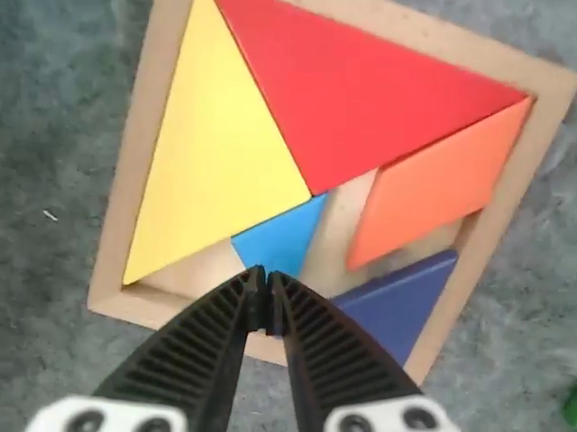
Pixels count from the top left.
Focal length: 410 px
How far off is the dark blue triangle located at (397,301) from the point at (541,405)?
Around 83 mm

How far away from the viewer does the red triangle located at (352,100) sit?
Around 125 mm

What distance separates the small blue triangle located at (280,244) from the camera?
Around 141 mm

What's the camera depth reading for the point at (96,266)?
Around 141 mm

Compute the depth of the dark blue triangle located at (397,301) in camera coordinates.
Around 145 mm

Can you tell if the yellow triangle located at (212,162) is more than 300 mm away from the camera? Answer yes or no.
No

